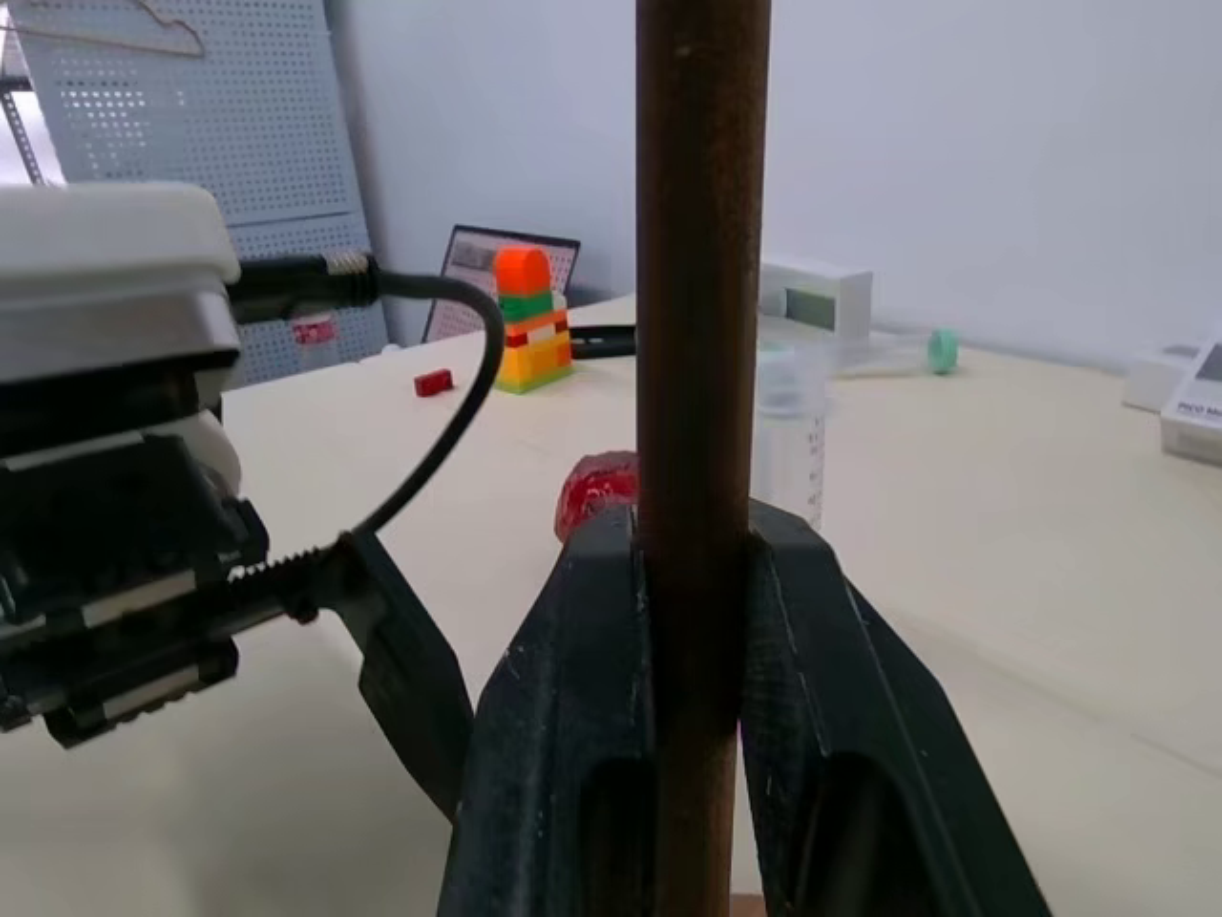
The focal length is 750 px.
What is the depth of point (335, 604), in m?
0.180
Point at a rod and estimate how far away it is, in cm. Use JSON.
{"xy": [701, 48], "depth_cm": 6.6}
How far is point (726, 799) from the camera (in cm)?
8.9
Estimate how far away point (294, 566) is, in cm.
17.7
